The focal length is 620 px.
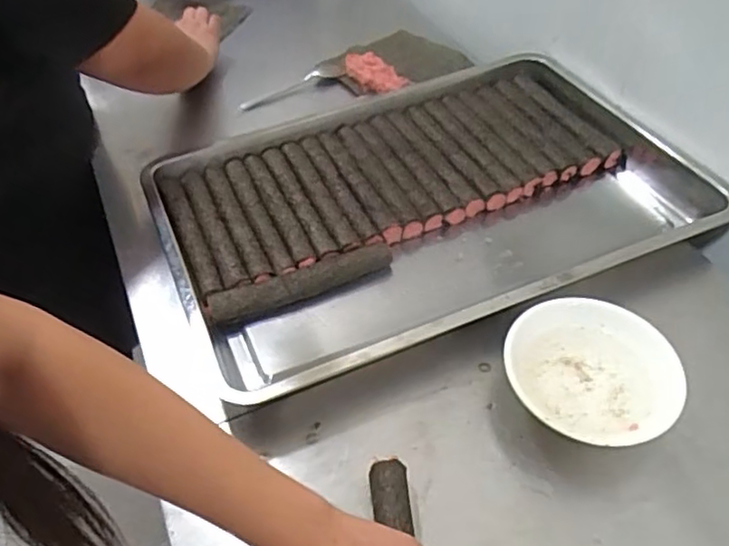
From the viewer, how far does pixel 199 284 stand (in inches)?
25.50

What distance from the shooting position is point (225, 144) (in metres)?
0.80

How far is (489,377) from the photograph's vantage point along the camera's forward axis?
23.22 inches

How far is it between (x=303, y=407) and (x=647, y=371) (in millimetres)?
307

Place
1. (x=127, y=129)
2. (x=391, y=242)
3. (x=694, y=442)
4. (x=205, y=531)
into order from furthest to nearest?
(x=127, y=129) > (x=391, y=242) > (x=694, y=442) > (x=205, y=531)

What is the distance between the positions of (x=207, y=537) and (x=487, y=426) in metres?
0.26

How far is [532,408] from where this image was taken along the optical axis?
1.699 ft

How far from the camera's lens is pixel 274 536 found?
0.39m

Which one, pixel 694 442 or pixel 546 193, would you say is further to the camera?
pixel 546 193

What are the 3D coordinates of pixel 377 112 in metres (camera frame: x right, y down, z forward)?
(0.016, -0.212, 0.827)

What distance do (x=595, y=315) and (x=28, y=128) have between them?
0.62 meters

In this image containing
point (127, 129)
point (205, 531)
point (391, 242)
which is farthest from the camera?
point (127, 129)

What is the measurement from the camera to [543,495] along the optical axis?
0.52m

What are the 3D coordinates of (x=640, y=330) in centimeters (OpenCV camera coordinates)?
(24.8, 5.1, 57.7)

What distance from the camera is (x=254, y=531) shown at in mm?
384

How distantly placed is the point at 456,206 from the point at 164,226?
1.067 feet

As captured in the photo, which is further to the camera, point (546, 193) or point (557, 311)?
point (546, 193)

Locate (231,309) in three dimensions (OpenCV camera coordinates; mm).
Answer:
(-138, 37, 639)

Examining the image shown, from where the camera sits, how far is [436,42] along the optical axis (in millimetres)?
1028

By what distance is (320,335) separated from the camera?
64.2cm

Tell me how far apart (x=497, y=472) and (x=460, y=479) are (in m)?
0.03

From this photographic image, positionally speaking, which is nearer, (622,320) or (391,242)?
(622,320)

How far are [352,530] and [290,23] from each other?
3.533 feet
